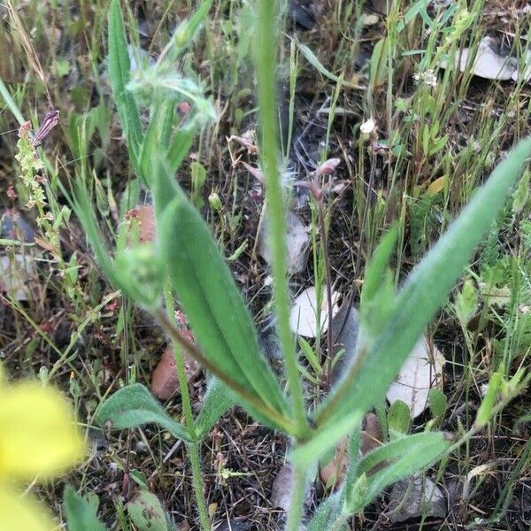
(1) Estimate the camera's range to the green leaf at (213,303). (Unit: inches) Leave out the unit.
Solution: 9.8
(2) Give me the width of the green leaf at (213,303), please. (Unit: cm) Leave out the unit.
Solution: 1.3
